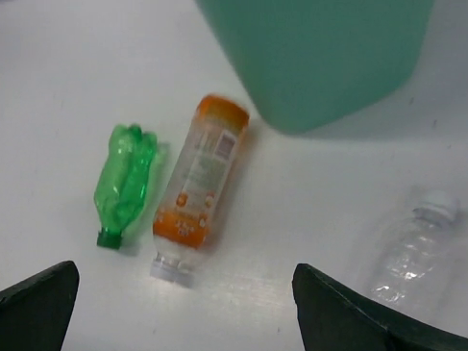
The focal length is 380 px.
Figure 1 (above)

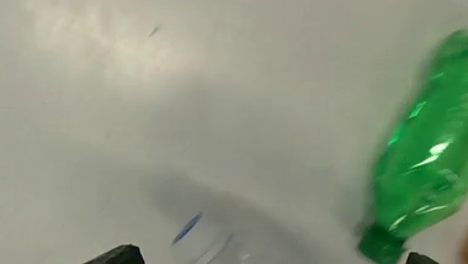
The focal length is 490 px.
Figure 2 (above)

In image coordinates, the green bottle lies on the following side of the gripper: right.
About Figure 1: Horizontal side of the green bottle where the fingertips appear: right
